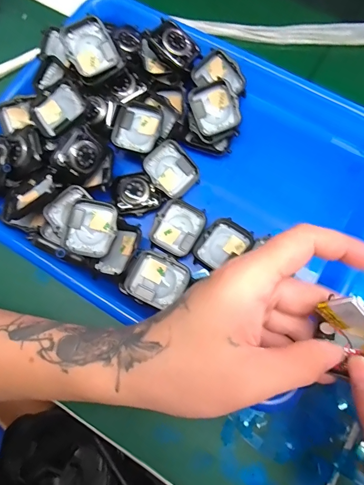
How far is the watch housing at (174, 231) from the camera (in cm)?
28.8
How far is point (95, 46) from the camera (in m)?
0.284
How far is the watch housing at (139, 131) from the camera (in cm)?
29.5
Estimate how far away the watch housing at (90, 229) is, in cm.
26.7
